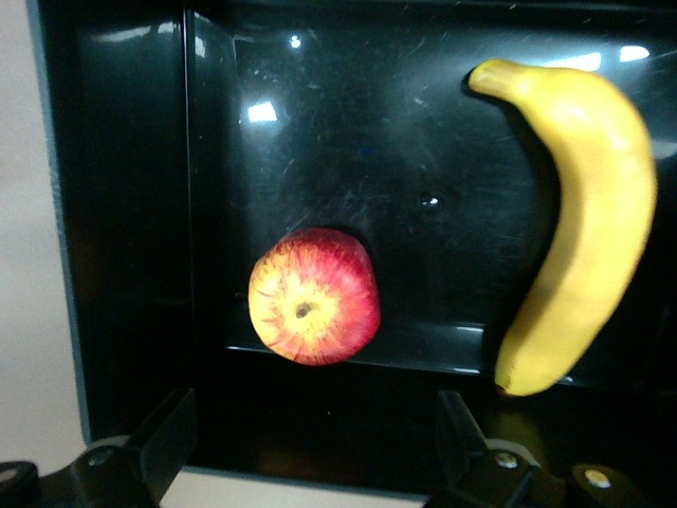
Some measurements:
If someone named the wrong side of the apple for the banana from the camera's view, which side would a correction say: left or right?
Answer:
Right.
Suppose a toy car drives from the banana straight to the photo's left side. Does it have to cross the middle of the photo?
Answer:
Yes.
